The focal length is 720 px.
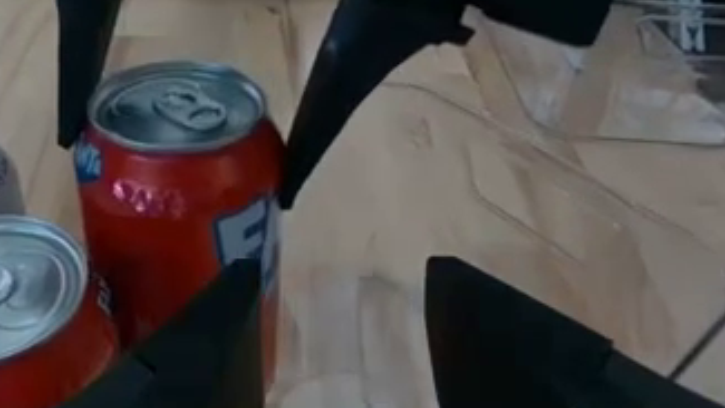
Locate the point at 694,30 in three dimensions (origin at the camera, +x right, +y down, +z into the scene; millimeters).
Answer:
(205, -109, 472)

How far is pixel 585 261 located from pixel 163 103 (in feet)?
0.93

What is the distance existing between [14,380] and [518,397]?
0.14m

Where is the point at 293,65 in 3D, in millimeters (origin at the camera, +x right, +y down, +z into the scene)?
(-54, -106, 548)

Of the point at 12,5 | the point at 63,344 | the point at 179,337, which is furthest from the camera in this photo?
the point at 12,5

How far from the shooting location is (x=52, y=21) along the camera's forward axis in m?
0.56

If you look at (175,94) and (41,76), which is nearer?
(175,94)

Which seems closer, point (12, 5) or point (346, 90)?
point (346, 90)

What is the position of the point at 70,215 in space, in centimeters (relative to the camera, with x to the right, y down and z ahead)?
(-16.5, 0.7, 39.1)

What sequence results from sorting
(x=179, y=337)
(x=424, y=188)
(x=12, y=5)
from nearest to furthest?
1. (x=179, y=337)
2. (x=424, y=188)
3. (x=12, y=5)

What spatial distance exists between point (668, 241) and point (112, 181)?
34.6cm

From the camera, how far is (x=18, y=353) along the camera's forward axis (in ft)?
0.57

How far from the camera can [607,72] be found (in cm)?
50.2

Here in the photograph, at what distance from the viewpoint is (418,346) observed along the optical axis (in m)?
0.36

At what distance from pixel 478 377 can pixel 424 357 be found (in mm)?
270

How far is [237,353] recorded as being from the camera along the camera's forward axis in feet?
0.25

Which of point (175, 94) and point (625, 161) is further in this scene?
point (625, 161)

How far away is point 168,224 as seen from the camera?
0.20 metres

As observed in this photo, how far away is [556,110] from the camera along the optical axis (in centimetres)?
52.1

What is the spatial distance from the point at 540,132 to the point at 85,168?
37.7cm

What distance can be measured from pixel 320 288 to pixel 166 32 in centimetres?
29.9

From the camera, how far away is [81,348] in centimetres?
18.7

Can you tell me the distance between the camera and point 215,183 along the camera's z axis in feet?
0.67
